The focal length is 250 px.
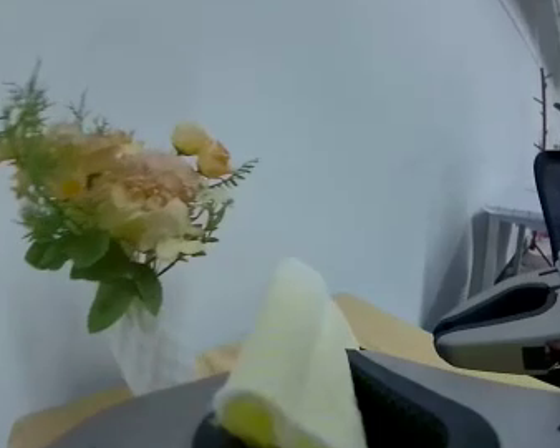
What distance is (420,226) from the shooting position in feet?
2.351

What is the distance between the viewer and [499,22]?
0.951m

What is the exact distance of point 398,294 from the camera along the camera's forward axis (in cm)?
71.0

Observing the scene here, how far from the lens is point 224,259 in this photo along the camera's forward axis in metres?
0.435

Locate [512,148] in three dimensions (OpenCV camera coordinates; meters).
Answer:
(1.473, -0.516, 1.152)

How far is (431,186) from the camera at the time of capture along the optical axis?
2.357 feet

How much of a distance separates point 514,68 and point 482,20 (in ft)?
2.135

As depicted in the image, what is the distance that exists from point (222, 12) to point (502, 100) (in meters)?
1.549

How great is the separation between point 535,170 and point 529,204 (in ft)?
2.315

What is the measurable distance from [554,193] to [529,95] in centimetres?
201.8

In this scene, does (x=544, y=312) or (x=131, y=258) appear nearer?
(x=544, y=312)

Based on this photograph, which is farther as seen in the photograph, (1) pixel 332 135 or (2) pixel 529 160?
(2) pixel 529 160

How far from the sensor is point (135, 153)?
0.184m

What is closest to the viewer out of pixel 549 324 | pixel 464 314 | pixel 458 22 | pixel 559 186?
pixel 549 324

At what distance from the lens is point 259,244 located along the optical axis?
46.3 cm

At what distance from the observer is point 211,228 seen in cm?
20.9

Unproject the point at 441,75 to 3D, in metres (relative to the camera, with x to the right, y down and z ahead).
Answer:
(0.534, -0.529, 0.678)

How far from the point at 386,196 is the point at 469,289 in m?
0.953

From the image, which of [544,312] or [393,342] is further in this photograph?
[393,342]

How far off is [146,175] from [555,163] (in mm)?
844

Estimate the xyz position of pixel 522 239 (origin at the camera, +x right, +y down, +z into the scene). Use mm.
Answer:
(1948, 121, 1443)

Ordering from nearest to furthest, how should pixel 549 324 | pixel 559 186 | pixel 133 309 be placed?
pixel 549 324, pixel 133 309, pixel 559 186

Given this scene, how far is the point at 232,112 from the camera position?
408mm
